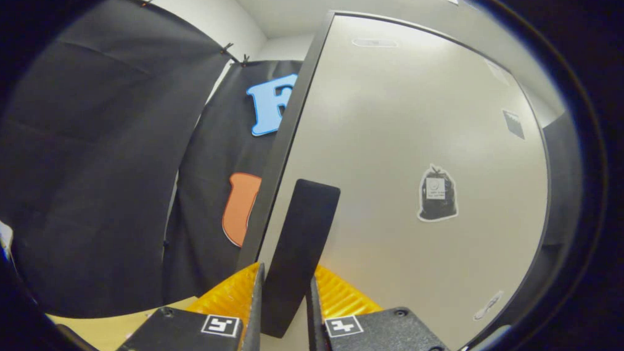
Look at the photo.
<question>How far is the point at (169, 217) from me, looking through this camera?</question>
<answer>60.3 cm, roughly.</answer>
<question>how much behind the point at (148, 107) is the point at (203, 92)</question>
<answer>Around 18.6 cm, I think.</answer>
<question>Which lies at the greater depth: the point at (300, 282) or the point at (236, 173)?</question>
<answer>The point at (236, 173) lies farther out.</answer>
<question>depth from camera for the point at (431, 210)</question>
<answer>Roughly 14.1 cm.</answer>
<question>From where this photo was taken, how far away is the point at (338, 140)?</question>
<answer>Approximately 16.7 cm.</answer>
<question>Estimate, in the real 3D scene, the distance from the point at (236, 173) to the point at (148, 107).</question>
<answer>About 47.1 cm.</answer>
